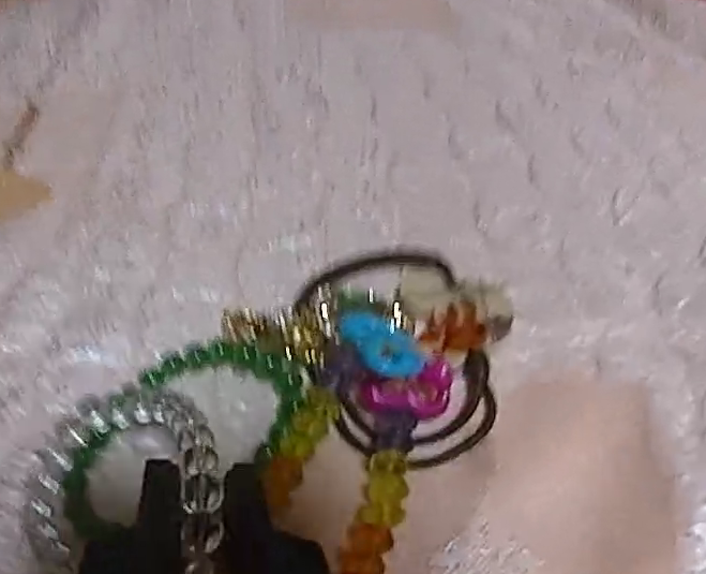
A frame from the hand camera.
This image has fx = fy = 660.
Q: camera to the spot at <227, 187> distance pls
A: around 250 mm
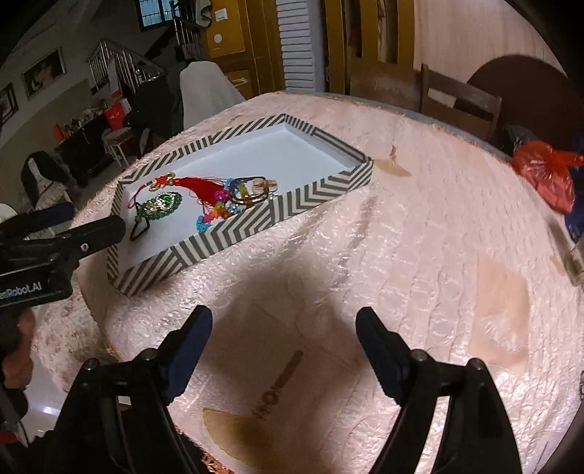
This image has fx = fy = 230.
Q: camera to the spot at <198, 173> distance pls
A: around 329 mm
